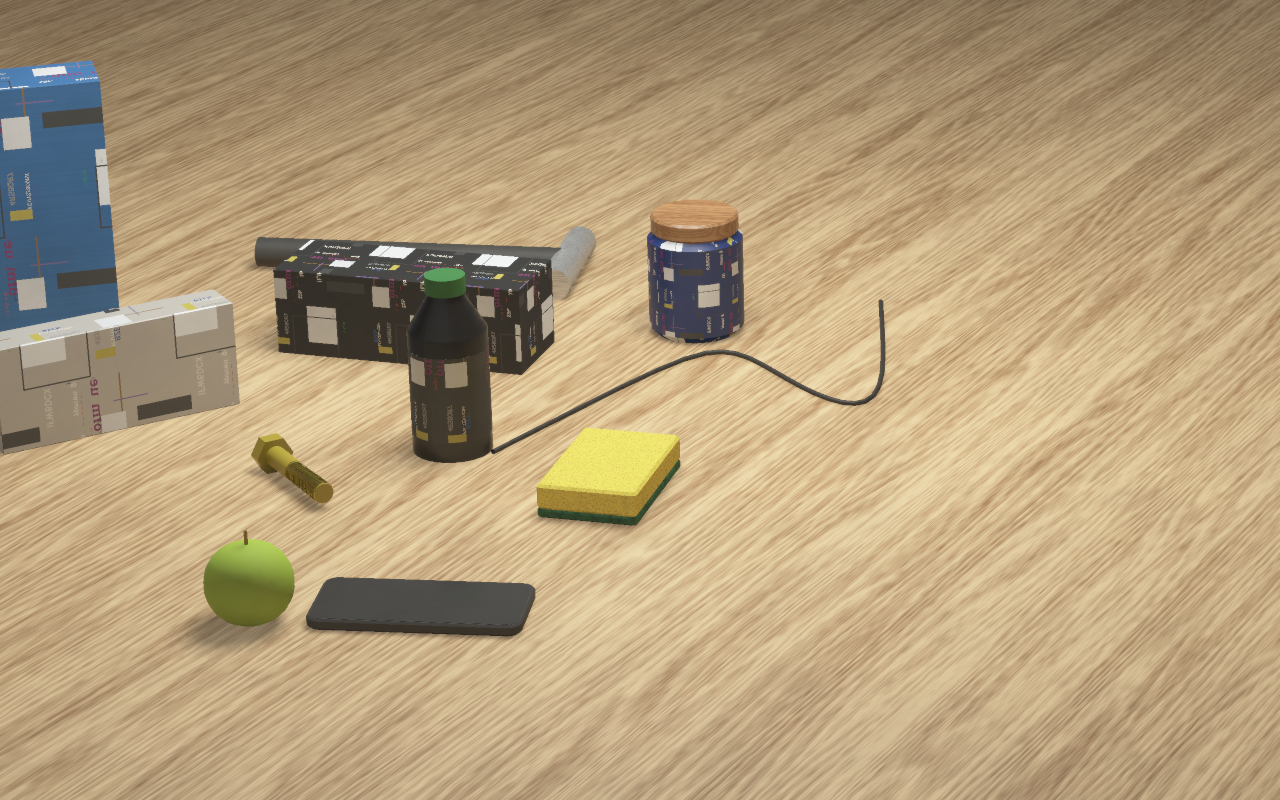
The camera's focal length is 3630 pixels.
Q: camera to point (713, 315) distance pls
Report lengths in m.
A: 2.86 m.
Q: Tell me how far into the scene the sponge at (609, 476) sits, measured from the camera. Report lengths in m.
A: 2.55 m.
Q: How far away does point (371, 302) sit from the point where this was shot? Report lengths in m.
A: 2.83 m.
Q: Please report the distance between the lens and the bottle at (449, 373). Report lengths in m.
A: 2.62 m.
